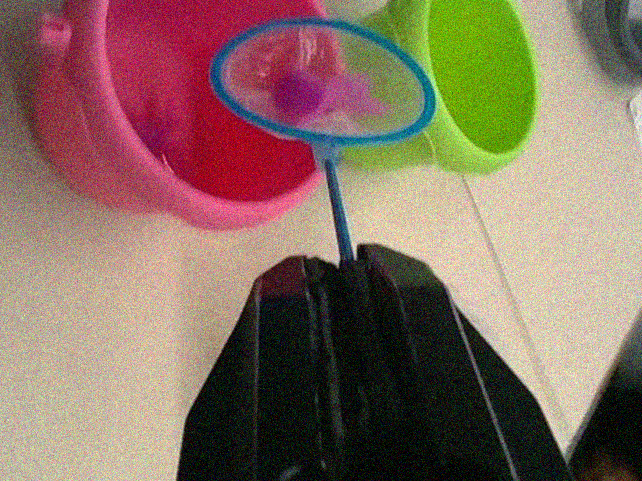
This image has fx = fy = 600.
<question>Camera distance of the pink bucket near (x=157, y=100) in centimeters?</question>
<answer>25.9</answer>
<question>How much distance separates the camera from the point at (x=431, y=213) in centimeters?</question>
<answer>40.1</answer>
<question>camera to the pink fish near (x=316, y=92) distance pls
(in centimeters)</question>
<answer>19.7</answer>
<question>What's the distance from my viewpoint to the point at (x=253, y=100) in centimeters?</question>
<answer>18.2</answer>
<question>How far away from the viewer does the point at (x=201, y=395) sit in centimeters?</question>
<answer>6.5</answer>
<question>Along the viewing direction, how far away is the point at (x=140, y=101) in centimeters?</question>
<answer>25.5</answer>
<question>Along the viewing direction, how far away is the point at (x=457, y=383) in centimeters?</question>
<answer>6.3</answer>
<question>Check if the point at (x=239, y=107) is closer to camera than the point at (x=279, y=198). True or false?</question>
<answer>true</answer>
